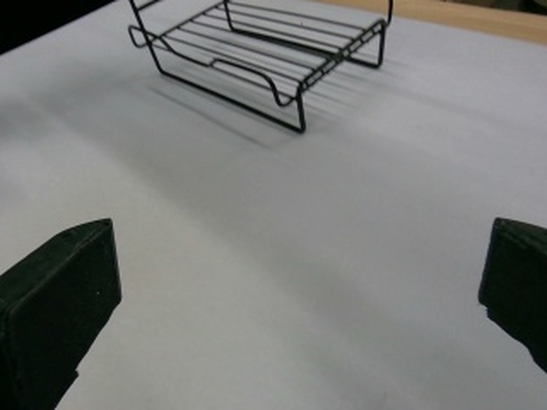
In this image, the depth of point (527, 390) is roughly 15.4 cm.
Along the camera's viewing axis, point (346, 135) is 27.8 cm out.
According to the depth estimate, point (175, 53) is 39.0 cm from the camera.
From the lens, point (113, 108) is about 35.6 cm away.
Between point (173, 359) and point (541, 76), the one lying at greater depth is point (541, 76).
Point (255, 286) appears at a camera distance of 20.5 cm.
